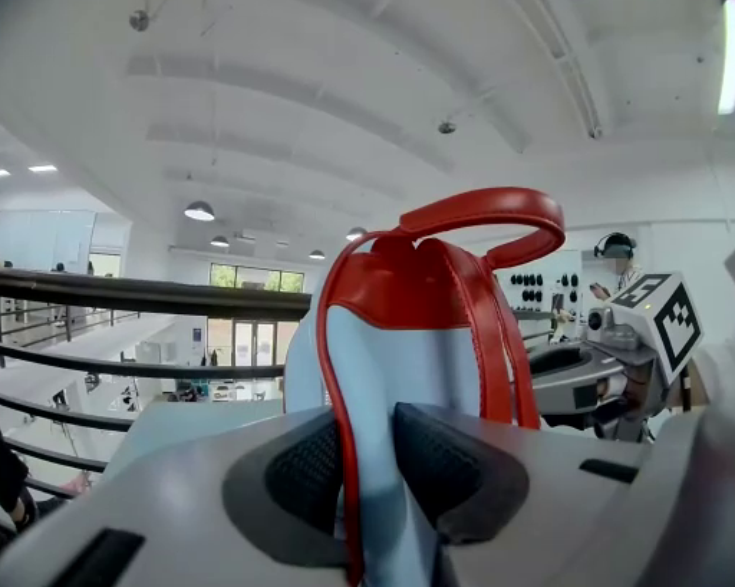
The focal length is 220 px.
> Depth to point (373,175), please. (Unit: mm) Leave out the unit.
4962
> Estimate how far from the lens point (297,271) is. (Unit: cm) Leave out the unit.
898.8
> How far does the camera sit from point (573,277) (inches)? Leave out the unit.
149.5
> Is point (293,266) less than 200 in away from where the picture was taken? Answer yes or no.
no
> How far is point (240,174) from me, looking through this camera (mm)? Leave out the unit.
4661
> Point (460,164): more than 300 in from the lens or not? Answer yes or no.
no
